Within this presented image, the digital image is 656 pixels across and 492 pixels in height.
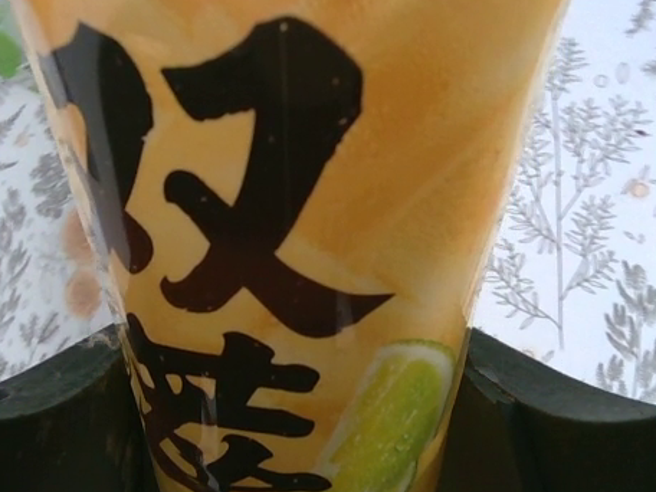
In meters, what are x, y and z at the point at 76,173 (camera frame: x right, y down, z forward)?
(-0.030, -0.009, 0.065)

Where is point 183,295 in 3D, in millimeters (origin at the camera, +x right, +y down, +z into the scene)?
(-17, 6, 67)

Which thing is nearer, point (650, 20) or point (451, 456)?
point (451, 456)

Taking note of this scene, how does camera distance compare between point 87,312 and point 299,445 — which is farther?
point 87,312

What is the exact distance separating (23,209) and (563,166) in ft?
1.180

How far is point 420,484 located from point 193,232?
63mm

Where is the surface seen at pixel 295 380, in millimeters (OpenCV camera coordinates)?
(-4, 17, 72)

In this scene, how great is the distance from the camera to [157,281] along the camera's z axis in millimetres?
67

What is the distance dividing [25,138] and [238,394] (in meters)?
0.400

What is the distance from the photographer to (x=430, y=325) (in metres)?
0.075

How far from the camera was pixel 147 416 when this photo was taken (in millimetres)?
86

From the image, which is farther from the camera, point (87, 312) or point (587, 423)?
point (87, 312)

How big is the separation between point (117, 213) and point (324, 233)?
0.079 ft

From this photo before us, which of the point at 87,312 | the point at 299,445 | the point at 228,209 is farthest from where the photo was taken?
the point at 87,312

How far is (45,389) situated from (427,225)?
56 millimetres

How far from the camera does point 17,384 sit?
0.252ft

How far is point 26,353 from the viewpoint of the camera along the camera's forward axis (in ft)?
1.270

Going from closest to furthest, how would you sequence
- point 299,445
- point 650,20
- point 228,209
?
point 228,209, point 299,445, point 650,20

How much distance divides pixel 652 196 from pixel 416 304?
285mm

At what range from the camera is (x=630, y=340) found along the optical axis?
0.994ft

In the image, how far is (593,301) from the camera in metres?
0.308

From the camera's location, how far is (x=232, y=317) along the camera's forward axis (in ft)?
0.219

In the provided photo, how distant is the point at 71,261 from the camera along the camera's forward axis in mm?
383
